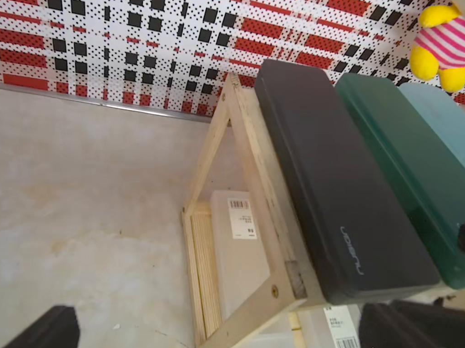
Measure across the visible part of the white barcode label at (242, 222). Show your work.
Real size ~ 5.1 cm
Opposite edges: (238, 198), (245, 239)
Apparent size = sqrt((245 - 238)**2 + (239 - 198)**2) = 42 px
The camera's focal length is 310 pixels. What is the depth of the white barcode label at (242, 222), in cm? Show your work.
Distance = focal length * real size / apparent size = 310 * 5.1 / 42 = 37.6 cm
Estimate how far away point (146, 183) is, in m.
0.450
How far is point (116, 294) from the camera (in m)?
0.348
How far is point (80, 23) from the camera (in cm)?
46.2
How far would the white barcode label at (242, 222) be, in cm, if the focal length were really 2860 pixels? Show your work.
Distance = focal length * real size / apparent size = 2860 * 5.1 / 42 = 347.3 cm
